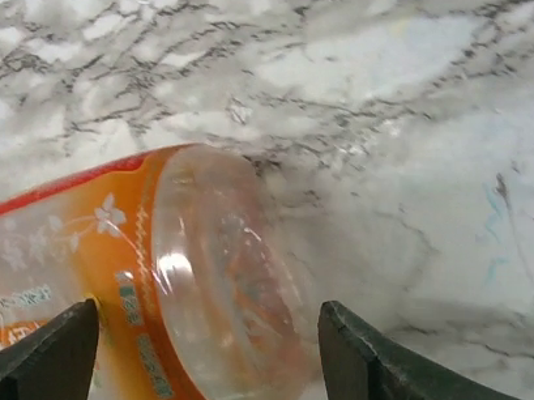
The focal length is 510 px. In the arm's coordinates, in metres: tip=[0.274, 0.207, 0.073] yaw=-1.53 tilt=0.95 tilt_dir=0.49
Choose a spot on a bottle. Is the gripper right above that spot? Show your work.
Bottle: at (167, 234)
Where the gripper would land: (208, 315)
Error right in the image ≈ -0.003 m
Error up in the image ≈ 0.023 m
Image right, in the arm's axes = (cos(yaw), sin(yaw)) = (cos(-1.53), sin(-1.53)) = (0.041, -0.999)
Image up, in the arm's axes = (-sin(yaw), cos(yaw)) = (0.999, 0.041)
Move = error right × image right + error up × image up = -0.003 × (0.041, -0.999) + 0.023 × (0.999, 0.041) = (0.023, 0.004) m
Goal = tip + move = (0.274, 0.207) + (0.023, 0.004) = (0.297, 0.211) m
Length of the move = √(0.023² + 0.004²) = 0.023 m
Lined up (within 0.02 m)? 0.023 ≥ 0.02, so no
